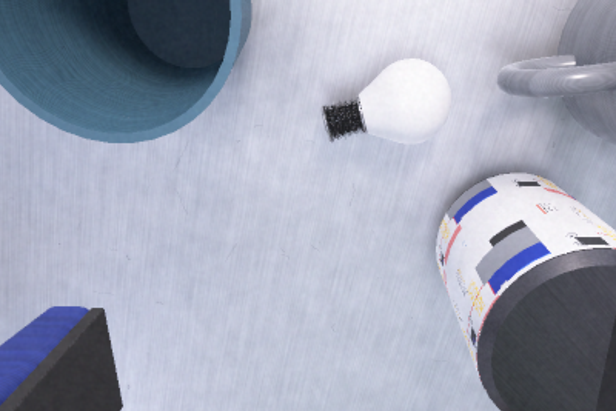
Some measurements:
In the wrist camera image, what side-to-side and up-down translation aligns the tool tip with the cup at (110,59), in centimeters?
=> left: 9.6, then up: 4.0
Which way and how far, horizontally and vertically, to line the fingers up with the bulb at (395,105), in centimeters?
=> right: 1.3, then up: 2.2
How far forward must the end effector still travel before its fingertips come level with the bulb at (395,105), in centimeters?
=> 15.8
